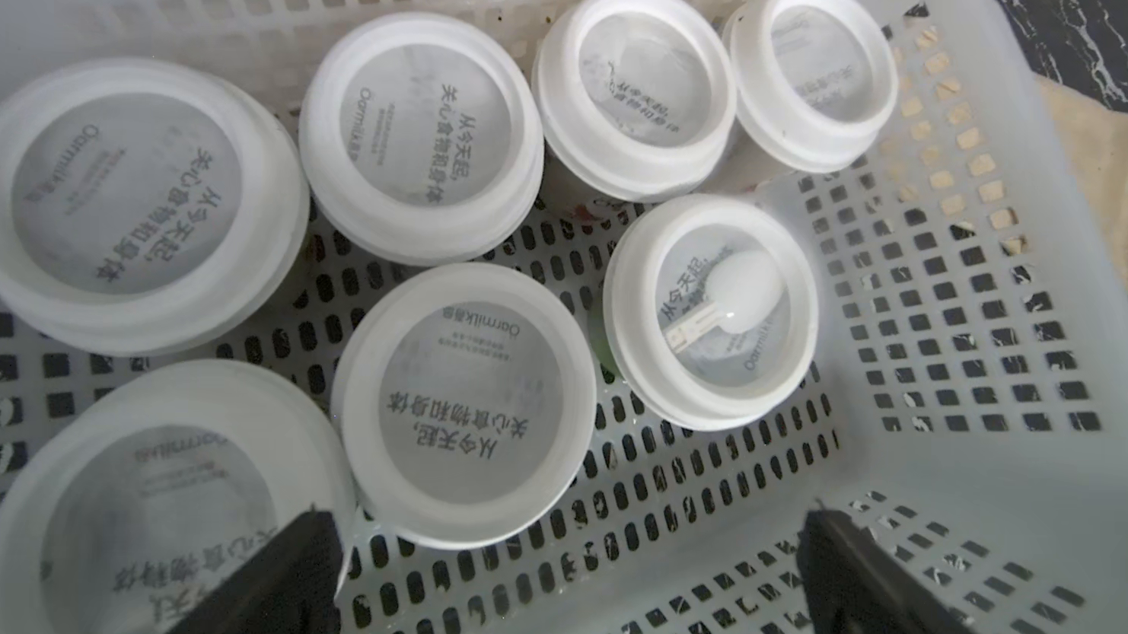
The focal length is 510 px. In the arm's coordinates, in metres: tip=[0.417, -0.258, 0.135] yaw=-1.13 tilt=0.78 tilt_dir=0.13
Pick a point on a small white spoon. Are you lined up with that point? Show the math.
Small white spoon: at (738, 294)
Spot straight below the gripper: (531, 499)
Error right in the image ≈ 0.069 m
Error up in the image ≈ 0.054 m
Image right, in the arm's axes = (cos(yaw), sin(yaw)) = (cos(-1.13), sin(-1.13)) = (0.427, -0.904)
Image up, in the arm's axes = (-sin(yaw), cos(yaw)) = (0.904, 0.427)
Move = error right · image right + error up · image up = 0.069 · (0.427, -0.904) + 0.054 · (0.904, 0.427) = (0.078, -0.039) m
Target = tip + move = (0.417, -0.258) + (0.078, -0.039) = (0.495, -0.297) m
Distance to move = √(0.078² + (-0.039)²) = 0.087 m
Lined up (within 0.02 m)? 0.087 ≥ 0.02, so no
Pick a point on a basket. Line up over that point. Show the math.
Basket: at (1046, 246)
Spot straight below the gripper: (531, 499)
Error right in the image ≈ 0.184 m
Error up in the image ≈ 0.072 m
Image right, in the arm's axes = (cos(yaw), sin(yaw)) = (cos(-1.13), sin(-1.13)) = (0.427, -0.904)
Image up, in the arm's axes = (-sin(yaw), cos(yaw)) = (0.904, 0.427)
Move = error right · image right + error up · image up = 0.184 · (0.427, -0.904) + 0.072 · (0.904, 0.427) = (0.144, -0.136) m
Target = tip + move = (0.417, -0.258) + (0.144, -0.136) = (0.561, -0.394) m
Distance to move = √(0.144² + (-0.136)²) = 0.198 m
Lined up to begin with (within 0.02 m)? 0.198 ≥ 0.02, so no
